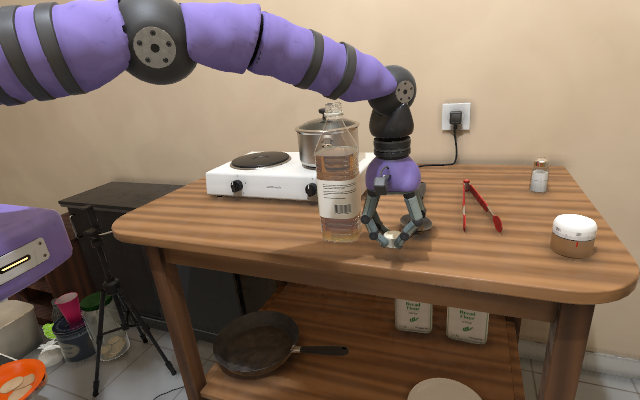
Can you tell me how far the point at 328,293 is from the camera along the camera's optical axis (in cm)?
147.8

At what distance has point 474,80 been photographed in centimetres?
110.5

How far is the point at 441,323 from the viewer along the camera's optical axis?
4.130ft

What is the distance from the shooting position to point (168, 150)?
1.658m

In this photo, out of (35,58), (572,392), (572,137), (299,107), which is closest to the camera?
(35,58)

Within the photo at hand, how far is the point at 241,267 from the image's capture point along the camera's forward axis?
0.832 metres

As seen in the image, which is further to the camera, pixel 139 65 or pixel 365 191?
pixel 365 191

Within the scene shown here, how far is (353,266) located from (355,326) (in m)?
0.699

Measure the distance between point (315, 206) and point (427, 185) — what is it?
32.7 centimetres

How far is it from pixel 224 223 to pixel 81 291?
1.336 meters

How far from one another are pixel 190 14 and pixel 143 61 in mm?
73

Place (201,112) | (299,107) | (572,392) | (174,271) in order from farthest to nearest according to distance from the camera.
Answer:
(201,112) > (299,107) > (174,271) > (572,392)

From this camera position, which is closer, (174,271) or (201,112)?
(174,271)

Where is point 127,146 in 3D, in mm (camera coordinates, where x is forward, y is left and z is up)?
(1745, 923, 256)

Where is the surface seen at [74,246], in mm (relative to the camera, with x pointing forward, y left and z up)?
(1724, 1163, -220)

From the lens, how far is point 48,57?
14.35 inches

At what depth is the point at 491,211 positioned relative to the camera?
2.535 feet

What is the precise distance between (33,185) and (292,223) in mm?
2077

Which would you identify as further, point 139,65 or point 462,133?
point 462,133

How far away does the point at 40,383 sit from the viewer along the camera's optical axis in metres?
1.102

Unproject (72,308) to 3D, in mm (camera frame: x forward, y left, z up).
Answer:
(1513, 1029, -451)

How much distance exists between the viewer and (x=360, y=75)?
1.633ft

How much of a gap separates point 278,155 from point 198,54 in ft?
2.404
